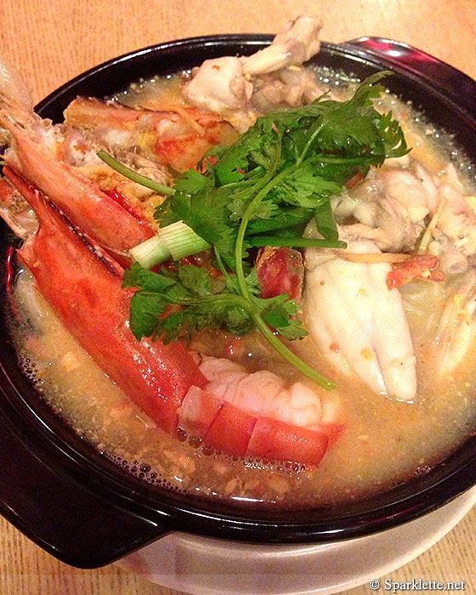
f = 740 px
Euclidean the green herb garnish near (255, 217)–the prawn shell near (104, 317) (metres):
0.06
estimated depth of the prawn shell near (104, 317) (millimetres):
246
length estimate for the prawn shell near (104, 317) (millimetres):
103
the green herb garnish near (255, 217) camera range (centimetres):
24
